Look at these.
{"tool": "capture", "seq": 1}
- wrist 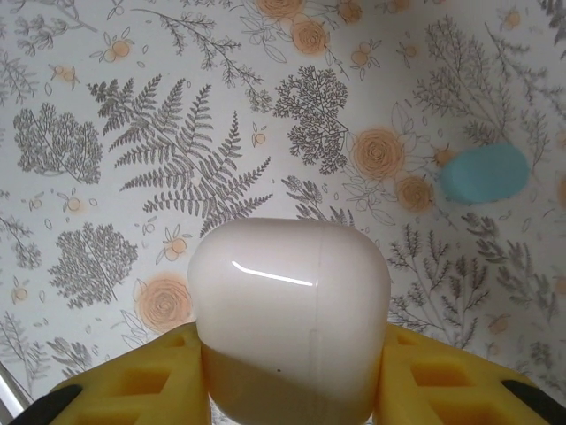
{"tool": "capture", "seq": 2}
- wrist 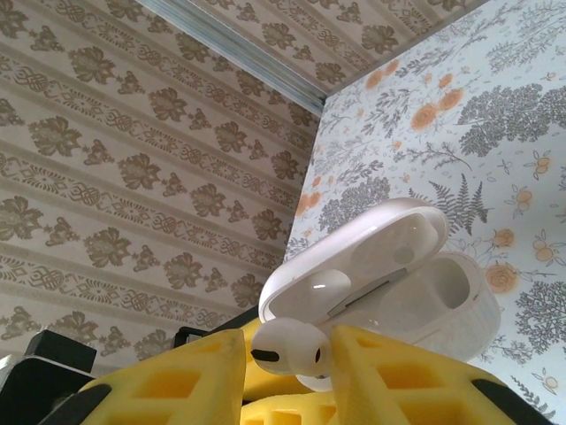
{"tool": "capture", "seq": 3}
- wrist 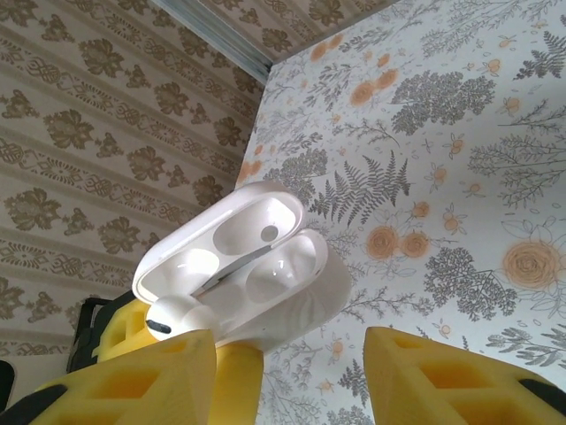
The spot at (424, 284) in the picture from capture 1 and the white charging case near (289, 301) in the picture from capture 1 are 22.5 centimetres apart.
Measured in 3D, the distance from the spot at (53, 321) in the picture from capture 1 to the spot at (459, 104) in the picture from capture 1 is 34.8 centimetres.
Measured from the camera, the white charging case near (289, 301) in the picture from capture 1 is 6.7 centimetres away.
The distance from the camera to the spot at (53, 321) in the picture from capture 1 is 24.3 centimetres.
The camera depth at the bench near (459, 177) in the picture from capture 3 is 35.8 centimetres.
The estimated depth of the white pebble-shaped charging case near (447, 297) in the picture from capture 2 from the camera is 9.3 centimetres.
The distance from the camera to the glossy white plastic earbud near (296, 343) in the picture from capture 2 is 9.1 centimetres.
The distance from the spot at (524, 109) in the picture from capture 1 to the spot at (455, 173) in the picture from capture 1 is 9.8 centimetres.
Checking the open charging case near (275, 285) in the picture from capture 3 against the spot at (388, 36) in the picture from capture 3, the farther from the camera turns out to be the spot at (388, 36) in the picture from capture 3.
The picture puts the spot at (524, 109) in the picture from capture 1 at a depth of 27.9 centimetres.
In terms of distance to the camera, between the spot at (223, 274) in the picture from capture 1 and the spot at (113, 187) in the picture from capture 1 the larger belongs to the spot at (113, 187) in the picture from capture 1.
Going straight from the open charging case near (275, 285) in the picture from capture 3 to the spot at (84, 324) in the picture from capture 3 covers 11.9 centimetres.
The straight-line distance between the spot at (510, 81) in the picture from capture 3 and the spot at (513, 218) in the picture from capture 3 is 15.1 centimetres.
